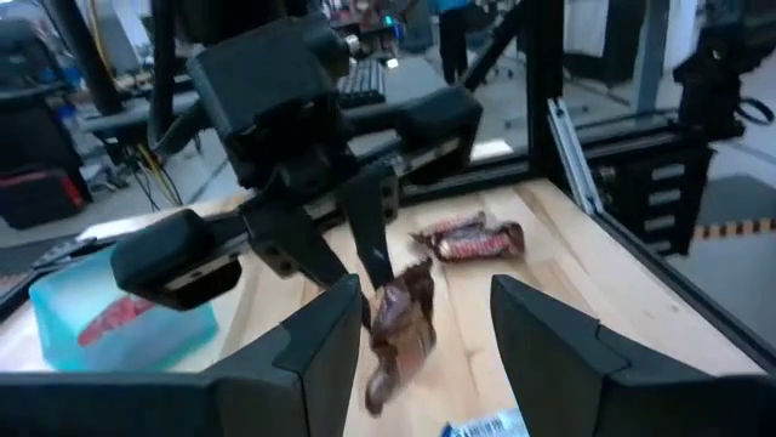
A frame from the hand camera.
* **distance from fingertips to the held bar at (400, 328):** 4.8 cm
